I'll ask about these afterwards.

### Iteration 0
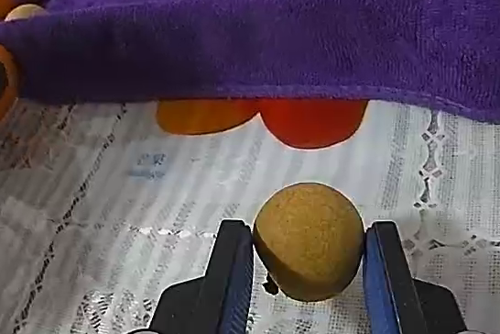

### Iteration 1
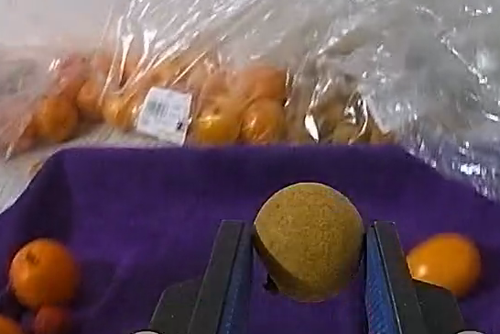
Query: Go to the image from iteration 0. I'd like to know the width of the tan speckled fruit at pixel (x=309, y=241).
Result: 2.2 cm.
